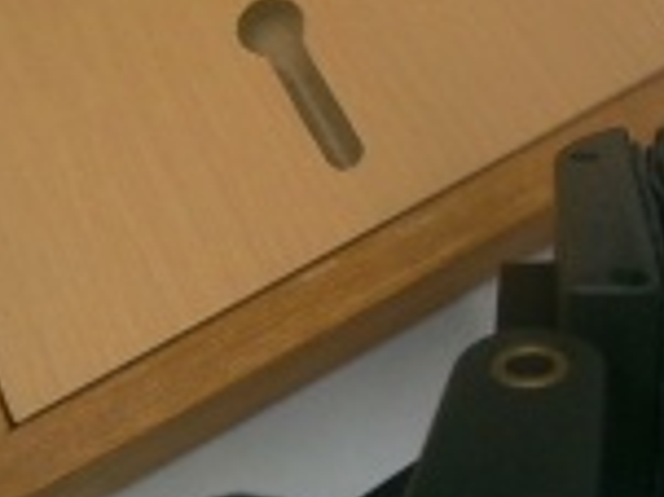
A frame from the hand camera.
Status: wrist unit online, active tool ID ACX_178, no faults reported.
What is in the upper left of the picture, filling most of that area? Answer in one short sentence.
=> It is a light brown wooden board.
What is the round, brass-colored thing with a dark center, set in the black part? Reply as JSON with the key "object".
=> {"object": "metal ring"}
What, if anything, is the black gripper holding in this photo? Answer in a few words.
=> Nothing visible
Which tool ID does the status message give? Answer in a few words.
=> ACX_178
Find the distance between the surface at column 362, row 222 and the board at column 138, row 24. A rough figure will do. Tell me briefly.
=> Roughly 5 cm.
Measure the straight-line distance from the surface at column 182, row 270 to the surface at column 323, row 494. A rough figure will do. Tell me briefly.
=> approx 4 cm
How far does the camera sit from the surface at column 323, row 494? A rough figure will do. Tell me briefly.
=> Estimated at 14 cm.
What distance is the board at column 138, row 24 from the camera at? A rough figure will do. Tell me briefly.
=> It's about 15 cm away.
